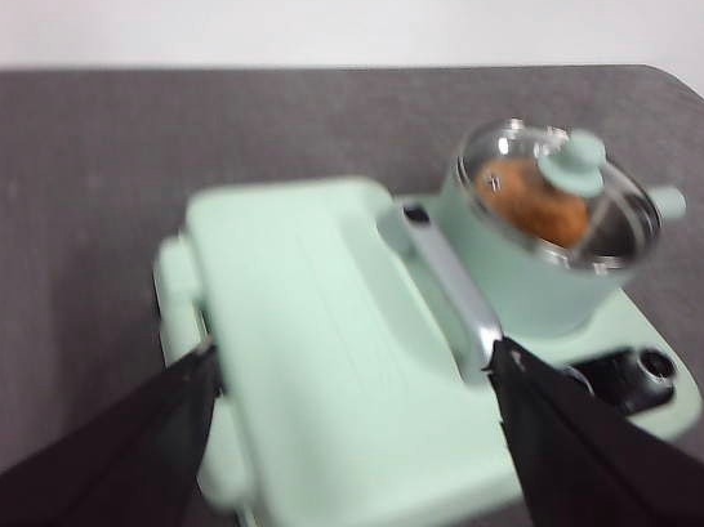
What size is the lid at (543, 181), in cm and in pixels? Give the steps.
Physical span ≈ 15.4 cm
Edge pixels: (468, 136), (650, 245)
Span in the image = √((650 - 468)² + (245 - 136)²) = 212 px
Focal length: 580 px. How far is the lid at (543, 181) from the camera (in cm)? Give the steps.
Depth = focal length · physical span / span in the image = 580 · 15.4 / 212 = 42.1 cm
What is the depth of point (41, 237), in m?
0.470
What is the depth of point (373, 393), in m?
0.339
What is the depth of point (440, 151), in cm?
69.5
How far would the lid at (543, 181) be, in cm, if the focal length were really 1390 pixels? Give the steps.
Depth = focal length · physical span / span in the image = 1390 · 15.4 / 212 = 101.0 cm
